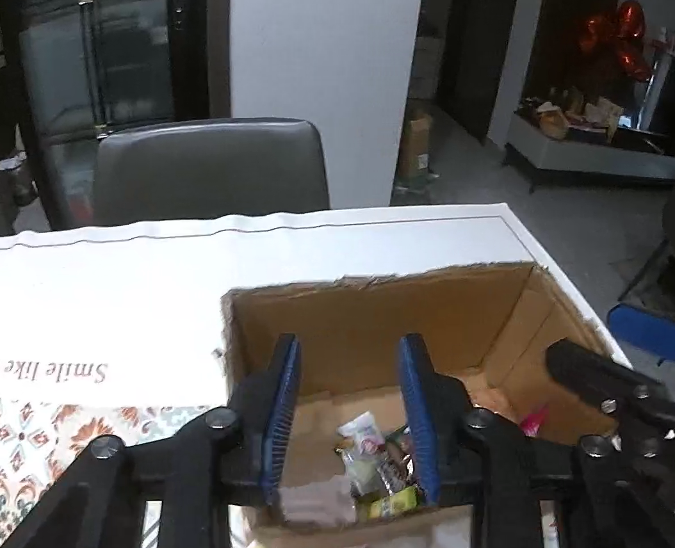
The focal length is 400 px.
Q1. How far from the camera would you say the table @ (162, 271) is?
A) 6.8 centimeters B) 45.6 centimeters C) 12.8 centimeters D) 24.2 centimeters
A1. B

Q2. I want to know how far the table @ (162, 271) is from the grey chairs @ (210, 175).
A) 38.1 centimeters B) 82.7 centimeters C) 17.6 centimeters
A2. C

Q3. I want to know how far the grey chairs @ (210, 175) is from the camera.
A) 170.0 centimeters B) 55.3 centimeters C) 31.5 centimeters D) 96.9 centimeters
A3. B

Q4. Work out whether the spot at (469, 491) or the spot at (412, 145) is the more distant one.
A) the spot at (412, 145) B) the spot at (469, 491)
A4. A

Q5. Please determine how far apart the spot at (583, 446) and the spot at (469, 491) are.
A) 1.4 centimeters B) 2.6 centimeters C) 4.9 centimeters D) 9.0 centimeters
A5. B

